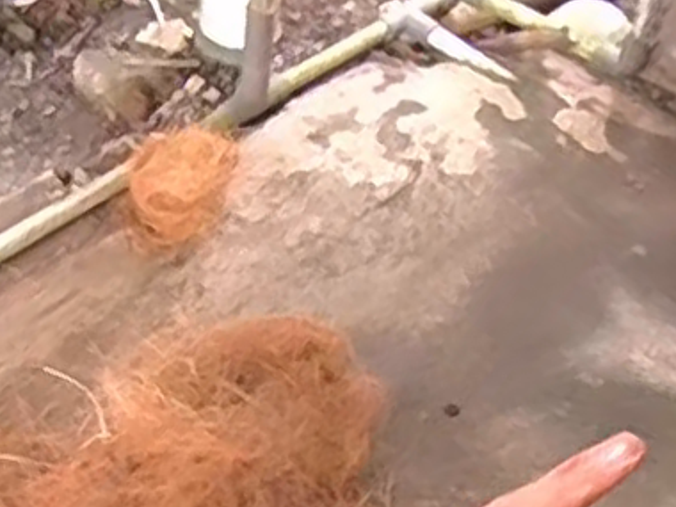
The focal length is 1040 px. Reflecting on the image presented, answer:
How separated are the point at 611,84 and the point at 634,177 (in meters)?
0.174

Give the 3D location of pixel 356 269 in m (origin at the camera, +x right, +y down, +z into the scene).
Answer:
(0.017, 0.016, 0.998)

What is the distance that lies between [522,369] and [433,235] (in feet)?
0.571

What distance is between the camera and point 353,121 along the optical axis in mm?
1166

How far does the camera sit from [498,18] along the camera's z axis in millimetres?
1353

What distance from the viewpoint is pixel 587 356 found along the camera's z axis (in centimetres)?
95.6

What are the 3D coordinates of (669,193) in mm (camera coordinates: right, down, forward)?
(337, -59, 1120)

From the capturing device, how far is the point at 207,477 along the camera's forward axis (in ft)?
2.308

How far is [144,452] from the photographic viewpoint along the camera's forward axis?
723 mm

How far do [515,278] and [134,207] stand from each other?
1.210 feet

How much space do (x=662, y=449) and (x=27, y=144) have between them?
0.685 metres

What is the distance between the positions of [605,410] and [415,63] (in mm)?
515

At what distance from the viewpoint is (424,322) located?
0.971 metres

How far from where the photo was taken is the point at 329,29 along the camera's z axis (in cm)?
127.1

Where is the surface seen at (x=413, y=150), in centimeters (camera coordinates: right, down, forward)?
(7.8, -10.7, 113.5)

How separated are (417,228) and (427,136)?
0.149m

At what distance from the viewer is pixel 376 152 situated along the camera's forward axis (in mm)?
1125

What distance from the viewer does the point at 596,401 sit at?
0.924m
